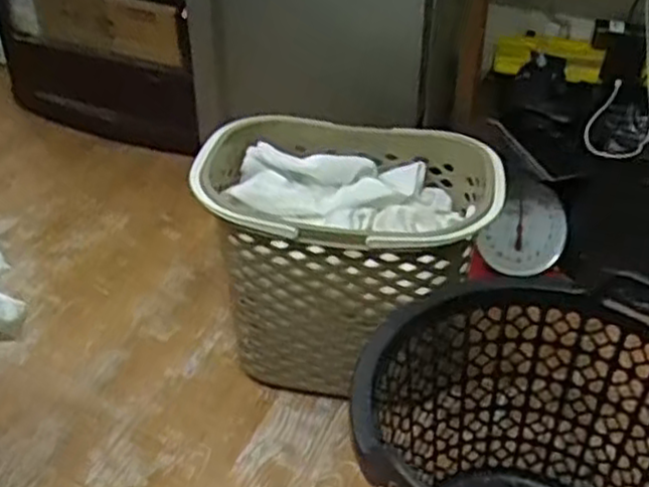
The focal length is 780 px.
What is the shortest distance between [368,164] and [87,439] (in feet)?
2.131

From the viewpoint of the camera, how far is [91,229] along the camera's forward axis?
1765mm

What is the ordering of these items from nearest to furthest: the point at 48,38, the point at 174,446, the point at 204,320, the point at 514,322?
the point at 514,322 → the point at 174,446 → the point at 204,320 → the point at 48,38

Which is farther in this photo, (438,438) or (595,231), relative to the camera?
(595,231)

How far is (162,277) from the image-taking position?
1620mm

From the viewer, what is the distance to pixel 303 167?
1332 millimetres

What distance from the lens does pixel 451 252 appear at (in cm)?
112.6

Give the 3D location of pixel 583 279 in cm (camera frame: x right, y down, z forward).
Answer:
(54.4, 7.5, 163.3)

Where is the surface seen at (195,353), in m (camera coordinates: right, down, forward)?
(-0.231, 0.198, 1.418)

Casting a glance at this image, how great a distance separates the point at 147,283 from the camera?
5.274ft

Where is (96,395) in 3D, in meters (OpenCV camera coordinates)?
(-0.394, 0.263, 1.369)

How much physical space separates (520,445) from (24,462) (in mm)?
766

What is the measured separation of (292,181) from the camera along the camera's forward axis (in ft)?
4.294

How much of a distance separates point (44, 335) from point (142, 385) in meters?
0.251

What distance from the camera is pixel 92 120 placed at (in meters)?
2.161

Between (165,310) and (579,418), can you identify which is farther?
(165,310)

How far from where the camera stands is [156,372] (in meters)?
1.446

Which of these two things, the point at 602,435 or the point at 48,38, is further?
the point at 48,38

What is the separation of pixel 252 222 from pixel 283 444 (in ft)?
1.289

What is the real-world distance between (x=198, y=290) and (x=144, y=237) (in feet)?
0.703

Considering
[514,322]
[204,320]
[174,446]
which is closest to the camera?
[514,322]

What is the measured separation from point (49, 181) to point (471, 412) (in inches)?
50.35

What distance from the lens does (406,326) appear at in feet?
3.444
